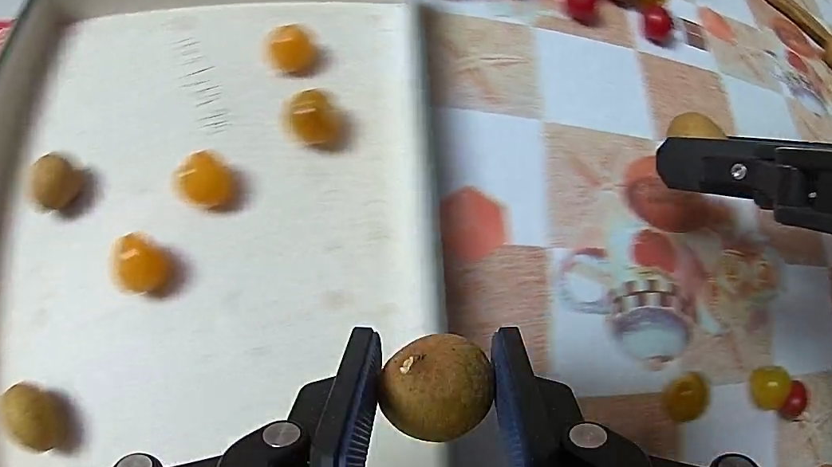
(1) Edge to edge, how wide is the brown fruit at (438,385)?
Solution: 1.0 inches
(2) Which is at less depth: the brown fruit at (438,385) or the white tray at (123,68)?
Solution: the brown fruit
